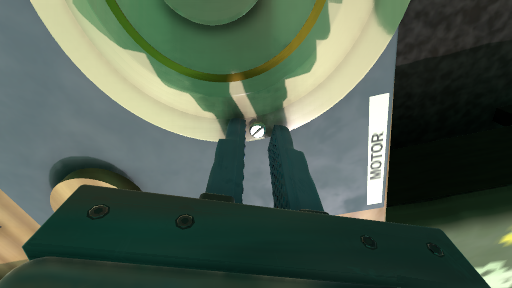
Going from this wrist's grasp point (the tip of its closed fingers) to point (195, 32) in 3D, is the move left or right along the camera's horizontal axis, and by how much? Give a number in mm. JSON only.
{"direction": "left", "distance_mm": 29}

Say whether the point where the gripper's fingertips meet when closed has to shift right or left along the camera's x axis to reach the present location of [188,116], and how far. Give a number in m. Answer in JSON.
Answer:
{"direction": "left", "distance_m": 0.044}

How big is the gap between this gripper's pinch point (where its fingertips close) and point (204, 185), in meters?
0.11

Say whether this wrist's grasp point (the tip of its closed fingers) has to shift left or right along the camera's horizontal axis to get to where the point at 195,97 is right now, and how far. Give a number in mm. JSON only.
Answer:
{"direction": "left", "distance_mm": 34}

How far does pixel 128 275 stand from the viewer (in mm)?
44

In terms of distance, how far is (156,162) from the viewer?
0.730ft

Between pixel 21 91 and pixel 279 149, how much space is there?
219 millimetres

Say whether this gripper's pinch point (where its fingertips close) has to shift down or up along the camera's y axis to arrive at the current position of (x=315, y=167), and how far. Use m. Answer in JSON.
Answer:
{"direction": "down", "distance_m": 0.030}

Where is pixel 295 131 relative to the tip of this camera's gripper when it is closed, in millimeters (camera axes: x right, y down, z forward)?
(35, -5, 53)

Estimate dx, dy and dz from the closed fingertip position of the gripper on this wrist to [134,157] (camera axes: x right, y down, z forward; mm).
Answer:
(-119, 19, 67)

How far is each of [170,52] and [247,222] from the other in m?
0.09

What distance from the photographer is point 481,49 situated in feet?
2.97

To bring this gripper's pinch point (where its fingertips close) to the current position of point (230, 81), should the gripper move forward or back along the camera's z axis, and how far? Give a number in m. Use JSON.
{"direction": "back", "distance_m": 0.036}

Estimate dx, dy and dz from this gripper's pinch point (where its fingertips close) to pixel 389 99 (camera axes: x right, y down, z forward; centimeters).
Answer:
(11.2, -3.1, 3.8)

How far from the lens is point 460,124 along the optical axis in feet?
3.53

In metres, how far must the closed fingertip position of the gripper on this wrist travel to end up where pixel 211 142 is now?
0.07

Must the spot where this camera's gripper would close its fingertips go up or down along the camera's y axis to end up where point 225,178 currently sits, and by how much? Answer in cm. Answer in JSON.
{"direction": "down", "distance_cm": 2.1}

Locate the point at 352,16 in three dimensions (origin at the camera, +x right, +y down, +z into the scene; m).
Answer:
(0.047, -0.062, 0.109)

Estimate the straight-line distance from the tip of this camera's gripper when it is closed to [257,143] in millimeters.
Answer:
60

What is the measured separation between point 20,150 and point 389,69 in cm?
33.7
